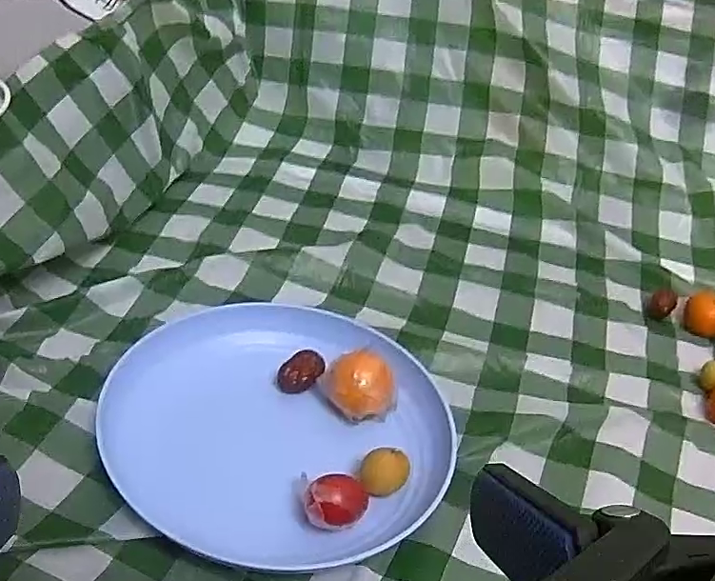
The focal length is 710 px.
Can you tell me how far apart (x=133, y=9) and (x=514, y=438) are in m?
0.428

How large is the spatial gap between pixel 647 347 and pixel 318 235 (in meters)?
0.277

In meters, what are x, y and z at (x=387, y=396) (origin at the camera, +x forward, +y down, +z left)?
(0.414, 0.062, -0.018)

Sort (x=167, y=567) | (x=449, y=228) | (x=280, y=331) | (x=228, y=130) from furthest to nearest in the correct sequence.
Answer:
(x=228, y=130), (x=449, y=228), (x=280, y=331), (x=167, y=567)

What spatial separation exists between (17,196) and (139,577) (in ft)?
0.865

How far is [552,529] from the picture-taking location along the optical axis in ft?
0.339

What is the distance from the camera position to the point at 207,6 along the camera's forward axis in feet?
2.262

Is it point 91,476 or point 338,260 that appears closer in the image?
point 91,476

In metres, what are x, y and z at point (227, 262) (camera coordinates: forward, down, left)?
(0.524, -0.021, 0.097)

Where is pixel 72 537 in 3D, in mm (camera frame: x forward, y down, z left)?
(316, 123, 137)

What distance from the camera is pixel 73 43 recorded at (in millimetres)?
512

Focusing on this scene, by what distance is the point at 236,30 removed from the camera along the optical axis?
2.294ft

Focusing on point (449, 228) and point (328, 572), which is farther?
point (449, 228)

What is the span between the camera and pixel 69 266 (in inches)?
18.99

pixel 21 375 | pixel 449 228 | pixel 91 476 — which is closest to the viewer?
pixel 91 476

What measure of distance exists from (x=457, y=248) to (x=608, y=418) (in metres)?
0.205

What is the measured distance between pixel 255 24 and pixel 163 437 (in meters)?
0.483

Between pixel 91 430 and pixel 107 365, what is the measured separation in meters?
0.056

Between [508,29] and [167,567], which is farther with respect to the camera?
[508,29]

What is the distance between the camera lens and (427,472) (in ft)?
1.247

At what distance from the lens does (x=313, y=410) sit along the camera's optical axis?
1.380ft

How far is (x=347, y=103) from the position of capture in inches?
27.46

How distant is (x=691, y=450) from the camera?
1.412 ft
